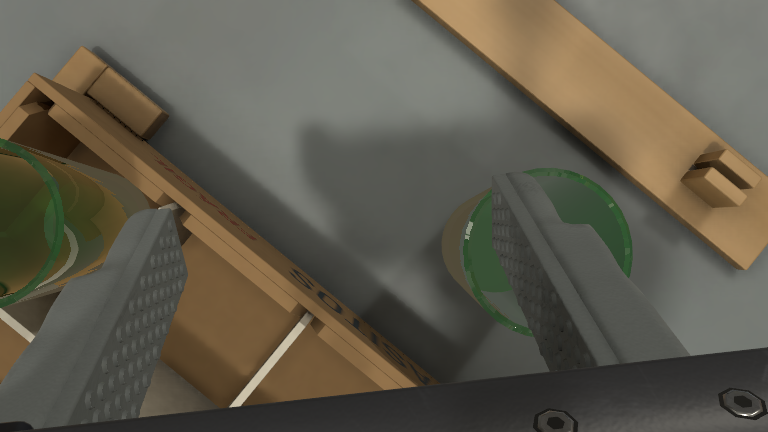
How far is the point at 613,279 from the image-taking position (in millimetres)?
115

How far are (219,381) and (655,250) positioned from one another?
0.684 ft

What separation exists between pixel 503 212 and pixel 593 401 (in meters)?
0.080

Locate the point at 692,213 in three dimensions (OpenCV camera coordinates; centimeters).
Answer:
(14.0, -0.1, 29.2)

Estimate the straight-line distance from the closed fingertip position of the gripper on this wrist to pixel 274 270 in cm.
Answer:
8.5

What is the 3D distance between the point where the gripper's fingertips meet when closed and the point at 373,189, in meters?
0.134

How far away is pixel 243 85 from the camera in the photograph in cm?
29.6

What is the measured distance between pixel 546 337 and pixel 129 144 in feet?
0.626

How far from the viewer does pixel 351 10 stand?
29.8 centimetres

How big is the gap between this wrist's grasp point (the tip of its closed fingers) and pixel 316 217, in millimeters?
134

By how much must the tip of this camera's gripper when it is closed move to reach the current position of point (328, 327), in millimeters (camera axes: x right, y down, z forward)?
(-9, 39, 78)

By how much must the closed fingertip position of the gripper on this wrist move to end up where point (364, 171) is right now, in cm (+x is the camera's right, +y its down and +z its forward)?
(0.3, -2.3, 13.3)

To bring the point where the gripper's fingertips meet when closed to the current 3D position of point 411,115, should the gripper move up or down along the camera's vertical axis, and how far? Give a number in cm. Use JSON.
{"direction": "up", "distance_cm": 4.9}

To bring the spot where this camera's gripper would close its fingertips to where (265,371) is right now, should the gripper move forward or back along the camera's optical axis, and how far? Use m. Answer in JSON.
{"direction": "forward", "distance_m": 0.067}

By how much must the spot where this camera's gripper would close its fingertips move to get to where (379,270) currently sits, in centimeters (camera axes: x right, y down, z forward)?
(1.0, 2.3, 13.3)

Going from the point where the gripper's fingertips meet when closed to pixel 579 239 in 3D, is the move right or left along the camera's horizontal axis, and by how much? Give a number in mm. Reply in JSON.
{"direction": "right", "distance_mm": 51}

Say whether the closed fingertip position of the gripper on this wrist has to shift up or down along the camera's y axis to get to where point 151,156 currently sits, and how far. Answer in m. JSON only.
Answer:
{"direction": "up", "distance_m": 0.027}

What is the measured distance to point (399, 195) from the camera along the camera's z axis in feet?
0.974

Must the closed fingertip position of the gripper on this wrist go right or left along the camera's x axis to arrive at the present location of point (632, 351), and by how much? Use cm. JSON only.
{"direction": "right", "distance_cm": 4.9}

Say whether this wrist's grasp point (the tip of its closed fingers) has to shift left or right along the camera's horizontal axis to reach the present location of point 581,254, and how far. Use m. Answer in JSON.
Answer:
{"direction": "right", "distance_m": 0.049}
